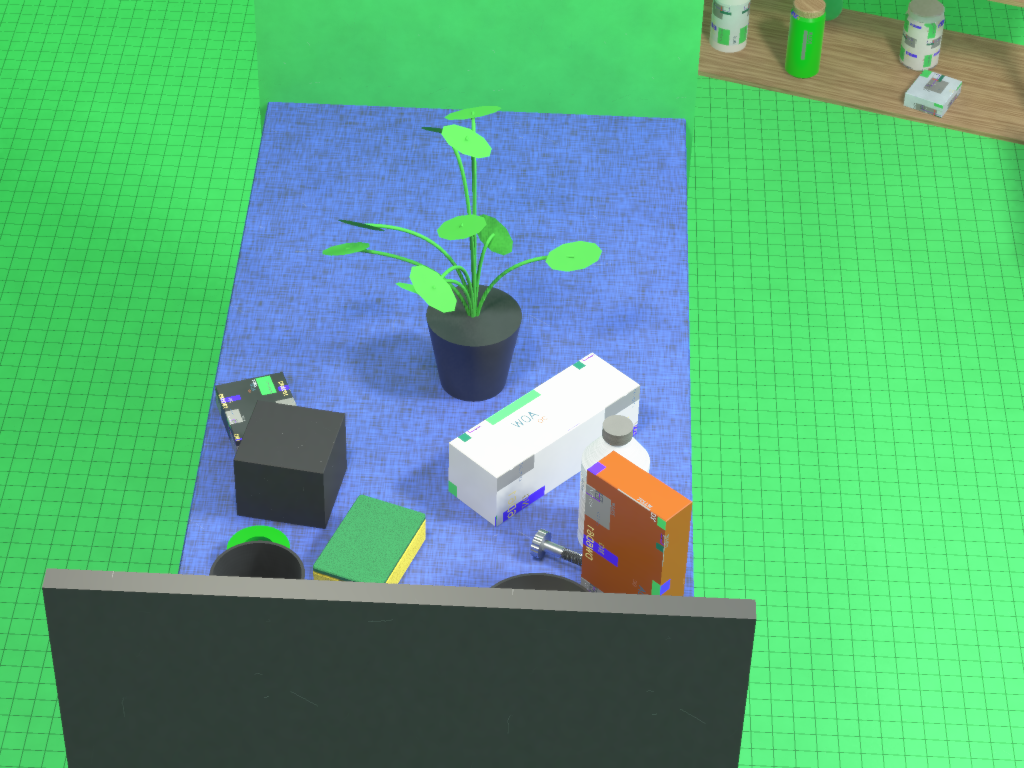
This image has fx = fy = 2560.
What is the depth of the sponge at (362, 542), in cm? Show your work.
Actual size ≈ 7.9 cm
Edge pixels: (338, 528), (405, 569)
Apparent size = √((405 − 338)² + (569 − 528)²) = 79 px
Distance from the camera = focal length × actual size / apparent size = 2560 × 7.9 / 79 = 256.0 cm
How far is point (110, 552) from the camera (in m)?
3.587
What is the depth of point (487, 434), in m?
2.587
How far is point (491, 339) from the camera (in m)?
2.664
